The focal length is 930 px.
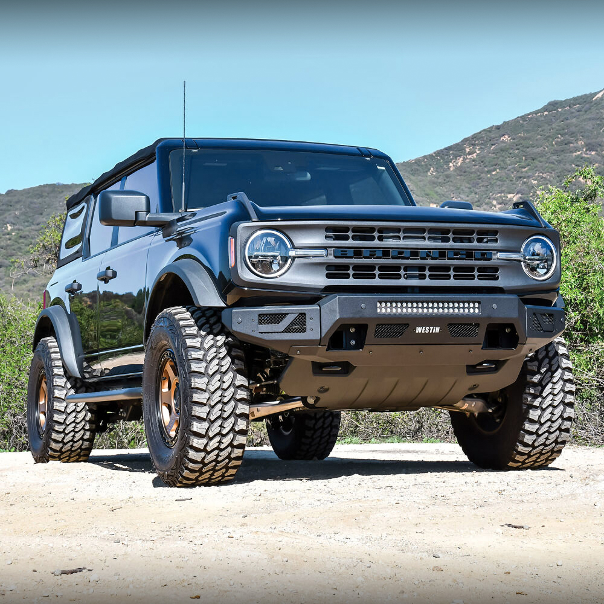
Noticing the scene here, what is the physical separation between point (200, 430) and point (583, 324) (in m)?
12.2

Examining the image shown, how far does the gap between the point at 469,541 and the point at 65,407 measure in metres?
5.00

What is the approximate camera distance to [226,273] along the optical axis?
5.20 metres

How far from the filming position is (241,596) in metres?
2.99

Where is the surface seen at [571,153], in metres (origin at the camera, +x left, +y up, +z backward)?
(-16.62, 9.16, -57.38)

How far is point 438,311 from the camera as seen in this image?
205 inches

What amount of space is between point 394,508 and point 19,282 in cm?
4204

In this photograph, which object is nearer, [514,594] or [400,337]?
[514,594]

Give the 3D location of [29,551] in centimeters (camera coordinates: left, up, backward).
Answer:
(110, -101, -375)

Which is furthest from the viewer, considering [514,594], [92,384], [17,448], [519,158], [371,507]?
[519,158]

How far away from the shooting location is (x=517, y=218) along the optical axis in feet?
18.9

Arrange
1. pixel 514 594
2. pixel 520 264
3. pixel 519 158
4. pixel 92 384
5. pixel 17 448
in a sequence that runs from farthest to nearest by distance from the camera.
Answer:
pixel 519 158 > pixel 17 448 > pixel 92 384 > pixel 520 264 > pixel 514 594

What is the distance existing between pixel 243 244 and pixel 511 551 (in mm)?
2287

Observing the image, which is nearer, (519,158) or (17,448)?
(17,448)

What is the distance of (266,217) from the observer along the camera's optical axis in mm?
5230

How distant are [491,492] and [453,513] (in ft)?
2.45

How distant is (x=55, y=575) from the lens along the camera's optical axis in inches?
130

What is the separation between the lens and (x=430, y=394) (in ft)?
18.7

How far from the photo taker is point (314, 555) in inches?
140

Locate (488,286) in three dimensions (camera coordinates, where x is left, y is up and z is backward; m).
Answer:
(-1.10, 0.09, -5.46)

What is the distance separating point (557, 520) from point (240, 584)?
6.01 ft

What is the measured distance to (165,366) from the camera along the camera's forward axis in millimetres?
5938

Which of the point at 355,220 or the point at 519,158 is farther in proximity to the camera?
the point at 519,158
